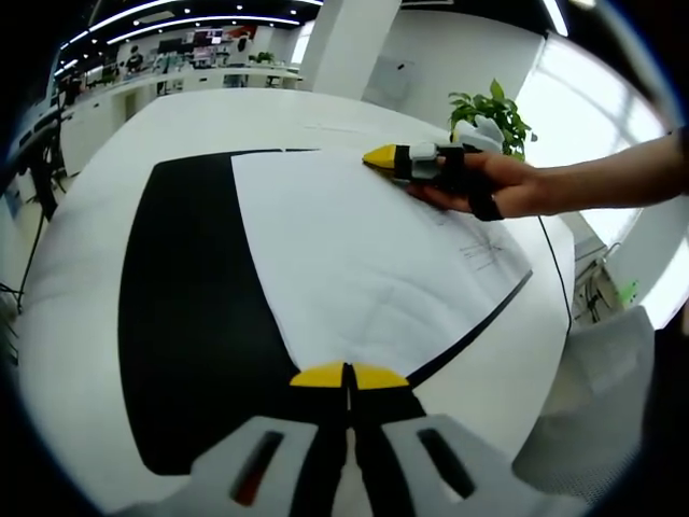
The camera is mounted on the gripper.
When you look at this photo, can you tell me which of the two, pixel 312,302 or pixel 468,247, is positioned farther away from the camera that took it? Pixel 468,247.
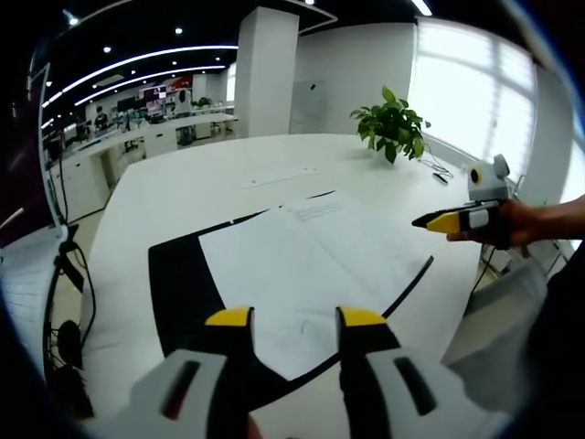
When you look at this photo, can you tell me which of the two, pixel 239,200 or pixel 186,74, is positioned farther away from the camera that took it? Pixel 186,74.
